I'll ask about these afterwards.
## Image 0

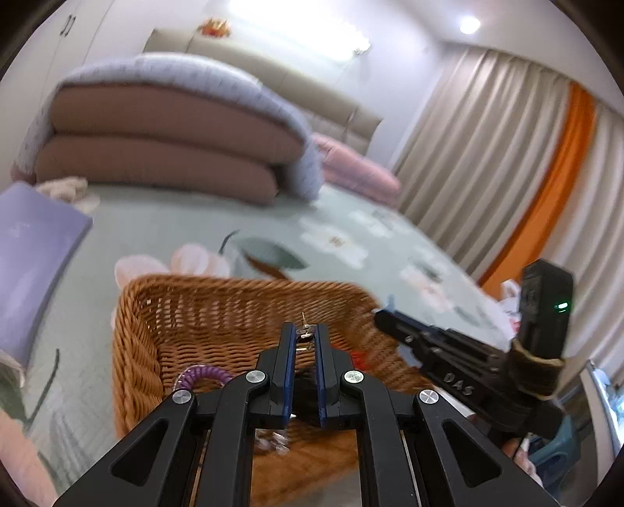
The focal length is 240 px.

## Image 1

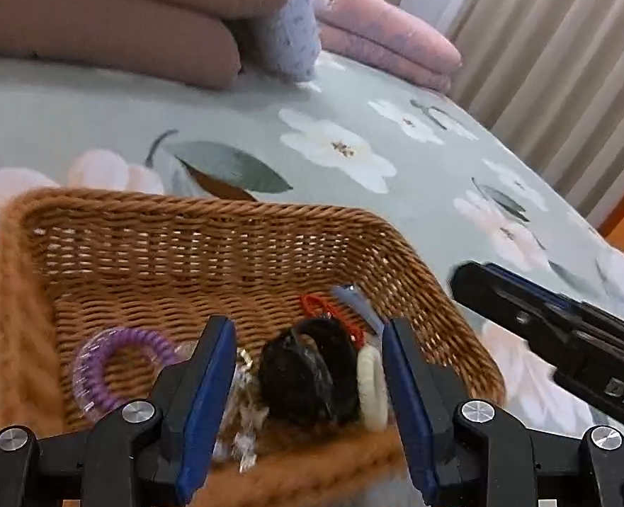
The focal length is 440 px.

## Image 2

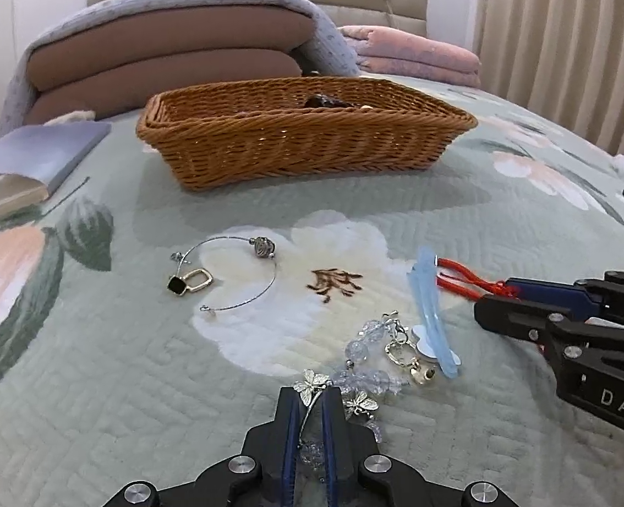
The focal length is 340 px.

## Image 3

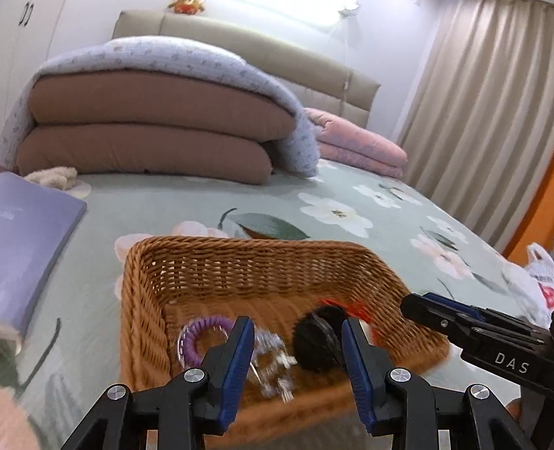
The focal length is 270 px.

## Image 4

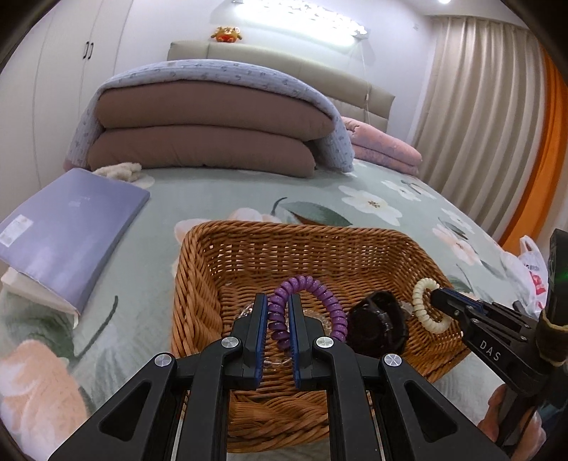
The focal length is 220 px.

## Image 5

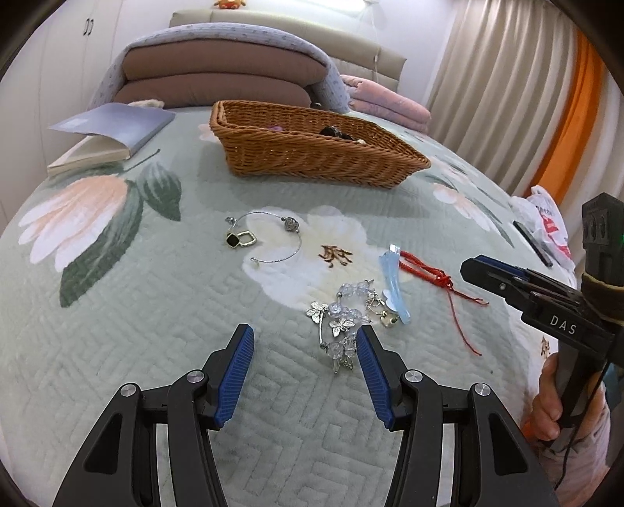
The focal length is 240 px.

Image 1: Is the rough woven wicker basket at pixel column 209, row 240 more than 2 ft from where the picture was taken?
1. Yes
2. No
2.
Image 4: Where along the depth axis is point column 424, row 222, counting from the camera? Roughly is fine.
2 ft
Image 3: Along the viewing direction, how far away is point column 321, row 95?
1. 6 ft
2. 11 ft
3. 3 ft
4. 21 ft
1.
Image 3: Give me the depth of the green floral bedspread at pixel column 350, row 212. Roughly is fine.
2 ft
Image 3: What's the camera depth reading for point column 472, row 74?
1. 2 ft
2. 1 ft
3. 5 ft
3.
